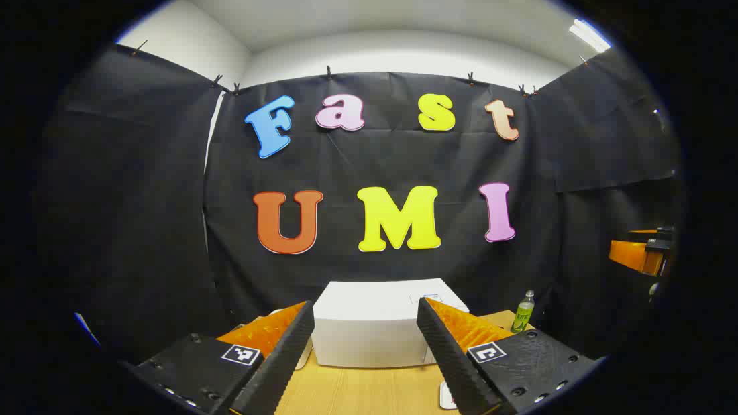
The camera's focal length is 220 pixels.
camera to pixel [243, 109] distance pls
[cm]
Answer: 91.3
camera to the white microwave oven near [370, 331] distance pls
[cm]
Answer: 43.8
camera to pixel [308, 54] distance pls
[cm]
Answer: 98.7
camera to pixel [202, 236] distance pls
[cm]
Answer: 76.3
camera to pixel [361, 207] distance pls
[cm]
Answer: 90.6
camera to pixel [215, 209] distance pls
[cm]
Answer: 82.8
